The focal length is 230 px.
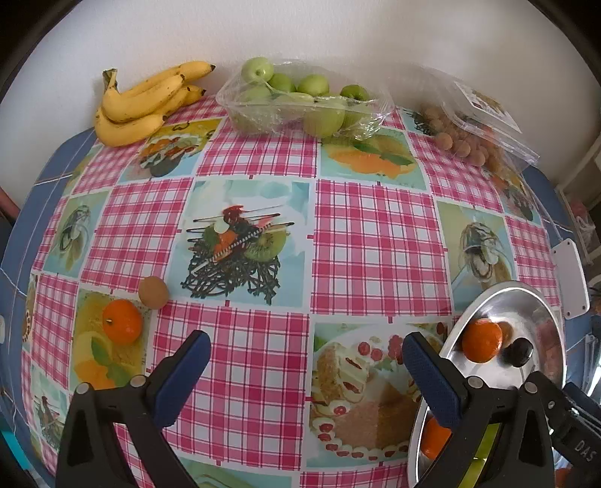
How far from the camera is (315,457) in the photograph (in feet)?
0.406

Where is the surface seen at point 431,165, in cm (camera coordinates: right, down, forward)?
(15.3, -11.9, 23.0)

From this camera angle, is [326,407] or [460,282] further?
[460,282]

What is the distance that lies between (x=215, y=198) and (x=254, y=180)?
4.1cm

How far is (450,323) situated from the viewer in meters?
0.164

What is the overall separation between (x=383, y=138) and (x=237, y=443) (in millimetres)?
347

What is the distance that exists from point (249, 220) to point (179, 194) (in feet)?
0.281

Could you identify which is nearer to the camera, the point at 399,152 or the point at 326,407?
the point at 326,407

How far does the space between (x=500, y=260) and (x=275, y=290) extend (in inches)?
9.52

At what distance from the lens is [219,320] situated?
159 millimetres

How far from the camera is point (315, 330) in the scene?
0.525ft

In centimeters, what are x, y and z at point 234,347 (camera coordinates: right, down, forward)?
(-5.1, 6.0, 15.3)

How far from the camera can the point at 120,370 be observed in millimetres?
136

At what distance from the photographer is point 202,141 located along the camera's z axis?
232 mm

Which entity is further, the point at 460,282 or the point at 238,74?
the point at 238,74

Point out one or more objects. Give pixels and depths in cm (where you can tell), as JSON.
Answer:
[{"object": "bowl", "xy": [526, 297]}, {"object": "loose longan", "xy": [153, 292], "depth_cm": 14.5}, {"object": "loose tangerine", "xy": [122, 322], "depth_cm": 12.8}]

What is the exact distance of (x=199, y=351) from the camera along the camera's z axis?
0.296 feet

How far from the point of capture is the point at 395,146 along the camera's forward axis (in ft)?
0.793
